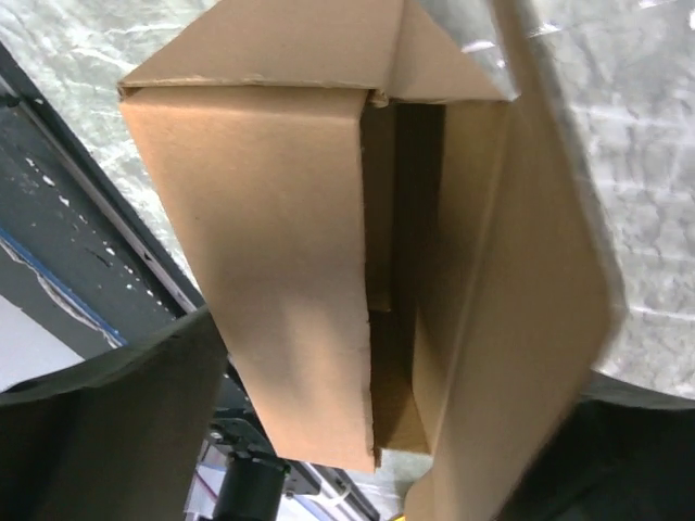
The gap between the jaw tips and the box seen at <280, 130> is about 3.3in.
